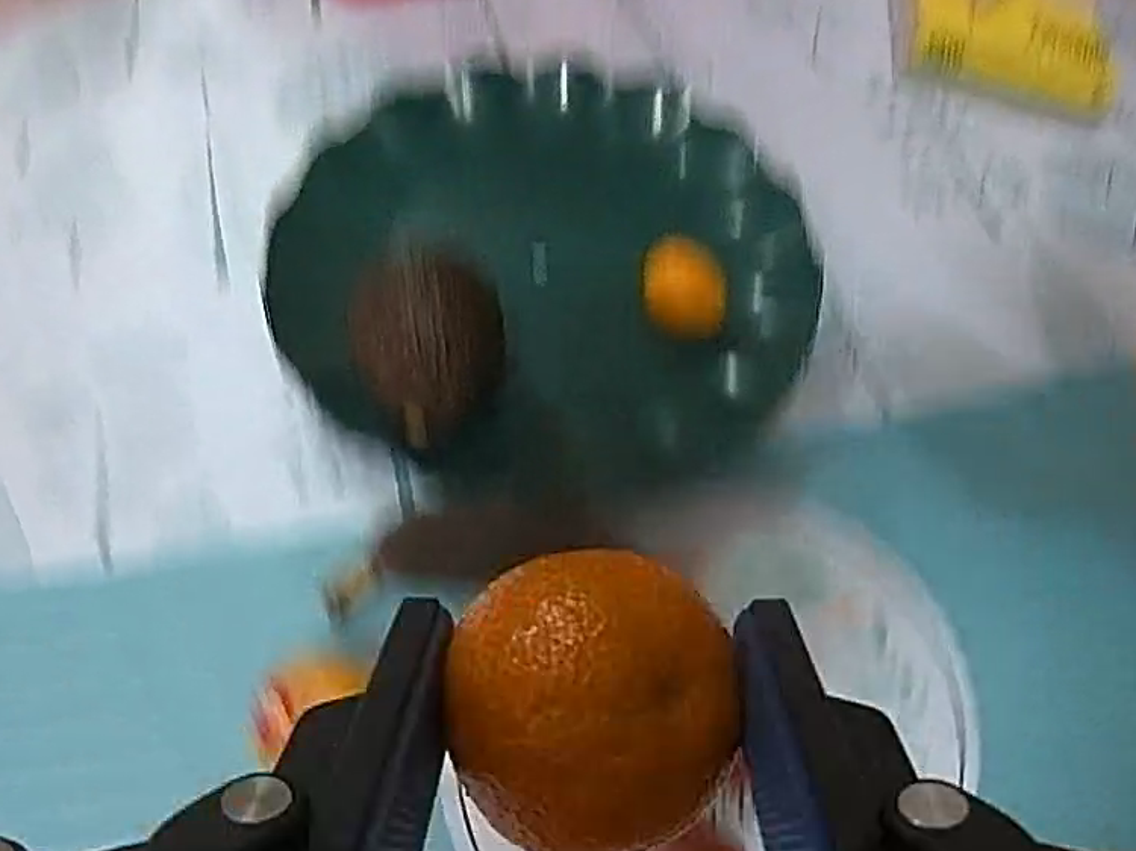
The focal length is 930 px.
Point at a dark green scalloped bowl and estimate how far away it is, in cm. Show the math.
Position in the image: (745, 217)
Edges: (267, 233), (818, 327)
Span in pixels = sqrt((818 - 267)^2 + (327 - 233)^2) = 559 px
Real span: about 24.3 cm
Depth = focal length * real span / span in pixels = 930 * 24.3 / 559 = 40.4 cm
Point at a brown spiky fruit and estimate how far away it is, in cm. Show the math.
Position in the image: (427, 330)
Edges: (382, 255), (473, 419)
Span in pixels = sqrt((473 - 382)^2 + (419 - 255)^2) = 188 px
Real span: about 7.1 cm
Depth = focal length * real span / span in pixels = 930 * 7.1 / 188 = 35.1 cm
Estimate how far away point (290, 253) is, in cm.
39.1
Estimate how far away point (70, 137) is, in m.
0.449
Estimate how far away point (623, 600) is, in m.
0.102
